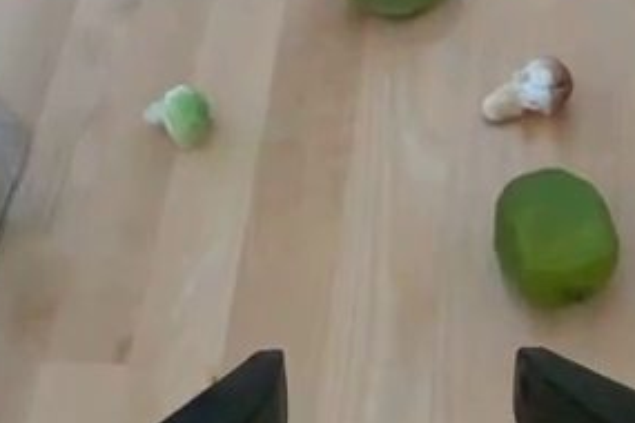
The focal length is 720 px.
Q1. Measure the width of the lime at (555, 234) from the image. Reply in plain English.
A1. That'd be about 4.3 centimeters.

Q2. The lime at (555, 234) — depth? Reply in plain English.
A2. Estimated at 26.2 centimeters.

